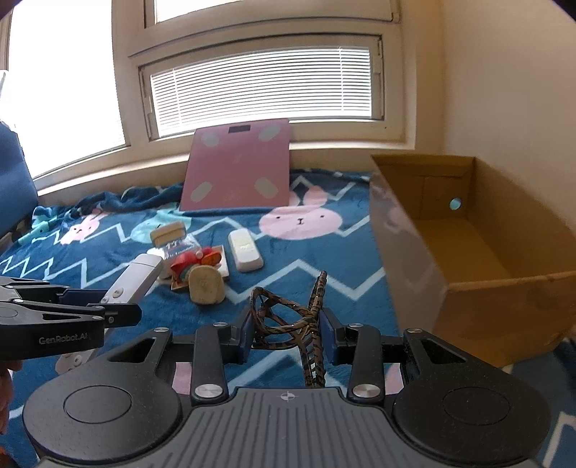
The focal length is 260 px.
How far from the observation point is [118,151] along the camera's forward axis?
2.380ft

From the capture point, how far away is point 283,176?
591 mm

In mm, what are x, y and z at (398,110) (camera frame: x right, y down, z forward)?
(304, -378, 620)

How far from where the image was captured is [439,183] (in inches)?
16.56

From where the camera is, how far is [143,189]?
25.99 inches

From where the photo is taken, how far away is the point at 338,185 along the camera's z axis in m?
0.606

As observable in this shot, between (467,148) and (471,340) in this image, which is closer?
(471,340)

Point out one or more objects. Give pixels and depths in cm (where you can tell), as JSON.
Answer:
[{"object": "remote", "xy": [139, 275], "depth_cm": 21.2}, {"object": "beige wooden block", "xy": [206, 284], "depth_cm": 33.0}, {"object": "tan box", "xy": [169, 234], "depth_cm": 41.3}, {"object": "card", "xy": [225, 267]}, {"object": "white case", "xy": [246, 249], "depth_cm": 41.6}, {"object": "pink bathroom scale", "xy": [238, 171], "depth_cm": 60.5}]

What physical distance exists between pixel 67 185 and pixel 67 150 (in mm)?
181

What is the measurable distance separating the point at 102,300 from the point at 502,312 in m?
0.324

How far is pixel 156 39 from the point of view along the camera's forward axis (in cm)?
52.8

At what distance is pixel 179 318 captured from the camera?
316 mm

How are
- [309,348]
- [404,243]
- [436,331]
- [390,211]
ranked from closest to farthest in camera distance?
[309,348] < [436,331] < [404,243] < [390,211]

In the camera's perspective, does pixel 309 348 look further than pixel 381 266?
No

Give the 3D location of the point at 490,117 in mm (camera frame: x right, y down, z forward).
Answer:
(382, -246, 351)

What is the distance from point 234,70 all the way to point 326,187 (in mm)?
422

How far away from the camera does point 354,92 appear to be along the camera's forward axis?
62.9cm

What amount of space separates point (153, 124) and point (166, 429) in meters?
0.871
